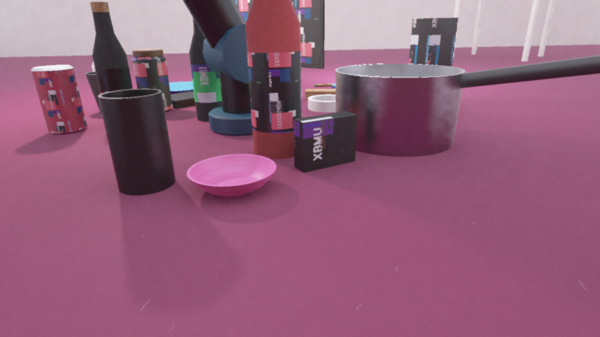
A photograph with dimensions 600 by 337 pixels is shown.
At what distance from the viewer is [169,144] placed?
43.8 centimetres

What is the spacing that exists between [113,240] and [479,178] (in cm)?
41.9

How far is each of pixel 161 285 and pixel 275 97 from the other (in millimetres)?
301

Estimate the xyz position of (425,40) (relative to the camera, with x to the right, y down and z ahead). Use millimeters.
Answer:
(288, -294, 823)

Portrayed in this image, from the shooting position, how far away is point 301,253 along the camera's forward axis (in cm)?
30.7

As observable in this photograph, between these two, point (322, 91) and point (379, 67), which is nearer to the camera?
point (379, 67)

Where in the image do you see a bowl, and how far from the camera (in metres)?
(232, 174), 0.465 metres

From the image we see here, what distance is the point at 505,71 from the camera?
1.594 feet

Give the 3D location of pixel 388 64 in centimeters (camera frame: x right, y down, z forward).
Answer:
(16.4, -19.4, 66.9)

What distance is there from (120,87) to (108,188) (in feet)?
1.08

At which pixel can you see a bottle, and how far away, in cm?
(108, 53), 66.9 cm

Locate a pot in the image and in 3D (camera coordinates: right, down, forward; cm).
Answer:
(425, 101), at (17.4, -9.4, 50.0)

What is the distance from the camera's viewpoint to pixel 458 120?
726 mm

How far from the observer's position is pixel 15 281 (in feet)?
0.92

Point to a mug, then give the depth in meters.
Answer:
[138,140], 0.400 meters

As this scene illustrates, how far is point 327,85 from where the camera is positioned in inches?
46.06

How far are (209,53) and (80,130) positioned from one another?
11.83 inches

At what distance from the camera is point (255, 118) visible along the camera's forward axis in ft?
1.72

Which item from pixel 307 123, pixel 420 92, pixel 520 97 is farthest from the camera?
pixel 520 97

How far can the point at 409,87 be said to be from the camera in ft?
1.61

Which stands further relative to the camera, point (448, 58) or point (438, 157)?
point (448, 58)
